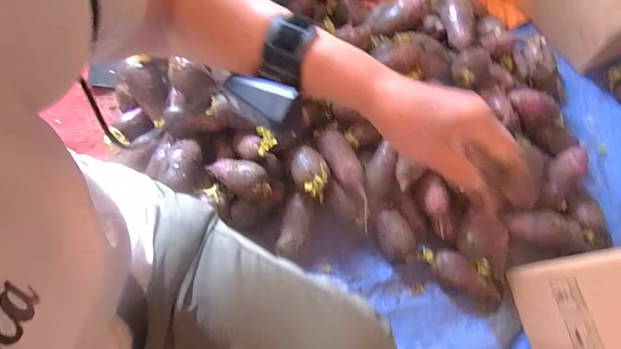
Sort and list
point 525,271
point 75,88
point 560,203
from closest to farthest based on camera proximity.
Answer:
point 525,271 < point 560,203 < point 75,88

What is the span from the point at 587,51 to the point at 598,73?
7.2 cm

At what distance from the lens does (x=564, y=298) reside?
59.5 cm

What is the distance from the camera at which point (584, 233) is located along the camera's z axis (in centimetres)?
77.6

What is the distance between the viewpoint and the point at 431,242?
76.3cm

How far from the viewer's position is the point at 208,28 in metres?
0.29

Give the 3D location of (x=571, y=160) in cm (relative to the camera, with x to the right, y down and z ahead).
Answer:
(59.2, -3.2, 78.3)

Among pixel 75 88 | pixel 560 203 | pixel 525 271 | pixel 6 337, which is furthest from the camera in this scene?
pixel 75 88

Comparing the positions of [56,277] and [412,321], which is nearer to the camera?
[56,277]

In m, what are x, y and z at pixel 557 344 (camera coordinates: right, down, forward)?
(0.444, 0.306, 0.621)

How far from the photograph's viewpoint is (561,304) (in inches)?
23.90

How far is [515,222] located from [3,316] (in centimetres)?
86.2

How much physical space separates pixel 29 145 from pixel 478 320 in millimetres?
811

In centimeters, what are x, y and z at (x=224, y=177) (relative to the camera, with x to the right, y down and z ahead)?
(-18.3, 0.6, 73.7)

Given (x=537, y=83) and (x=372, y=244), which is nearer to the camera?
(x=372, y=244)

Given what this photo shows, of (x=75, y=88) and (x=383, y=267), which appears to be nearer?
(x=383, y=267)

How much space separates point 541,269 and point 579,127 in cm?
49.5

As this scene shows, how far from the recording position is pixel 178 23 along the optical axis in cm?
28.4

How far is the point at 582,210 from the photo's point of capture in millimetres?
775

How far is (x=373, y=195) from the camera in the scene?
0.77 metres

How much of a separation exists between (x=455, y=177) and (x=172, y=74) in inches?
27.39

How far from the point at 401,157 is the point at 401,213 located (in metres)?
0.13

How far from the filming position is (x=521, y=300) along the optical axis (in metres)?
0.71
